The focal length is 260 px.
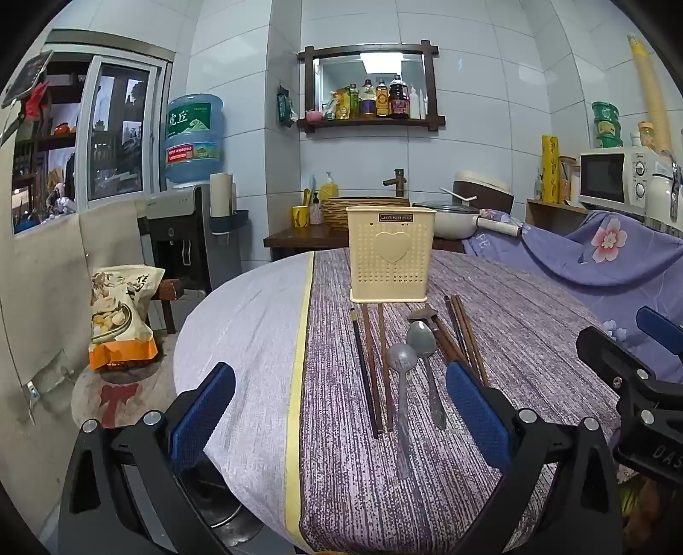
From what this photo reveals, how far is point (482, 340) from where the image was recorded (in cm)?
31.0

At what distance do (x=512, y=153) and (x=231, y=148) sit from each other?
1.431 meters

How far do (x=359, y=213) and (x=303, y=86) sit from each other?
51.00 inches

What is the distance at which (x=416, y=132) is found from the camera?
1156 mm

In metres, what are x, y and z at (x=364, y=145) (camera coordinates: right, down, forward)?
(0.123, -0.750, 1.241)

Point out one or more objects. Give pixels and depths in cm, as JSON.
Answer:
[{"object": "cream perforated utensil holder", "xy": [391, 254], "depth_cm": 40.6}, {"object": "table", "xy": [239, 325], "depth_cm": 37.0}, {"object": "snack bag", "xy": [122, 316], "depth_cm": 39.0}]

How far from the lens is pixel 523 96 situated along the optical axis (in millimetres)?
902

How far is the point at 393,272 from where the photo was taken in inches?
16.49

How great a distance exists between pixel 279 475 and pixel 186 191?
966 millimetres

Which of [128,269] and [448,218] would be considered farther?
[448,218]

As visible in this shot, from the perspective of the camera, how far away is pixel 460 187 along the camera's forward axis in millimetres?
1037

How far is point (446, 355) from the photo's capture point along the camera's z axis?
0.919 feet

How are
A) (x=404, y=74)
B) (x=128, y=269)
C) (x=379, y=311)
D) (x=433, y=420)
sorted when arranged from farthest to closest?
(x=404, y=74), (x=128, y=269), (x=379, y=311), (x=433, y=420)

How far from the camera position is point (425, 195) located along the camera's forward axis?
127.1cm

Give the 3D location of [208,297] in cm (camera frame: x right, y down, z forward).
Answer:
(-26.1, 2.1, 47.0)

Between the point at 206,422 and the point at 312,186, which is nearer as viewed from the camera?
the point at 206,422

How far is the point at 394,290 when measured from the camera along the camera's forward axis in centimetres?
43.1

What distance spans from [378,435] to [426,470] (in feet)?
0.171
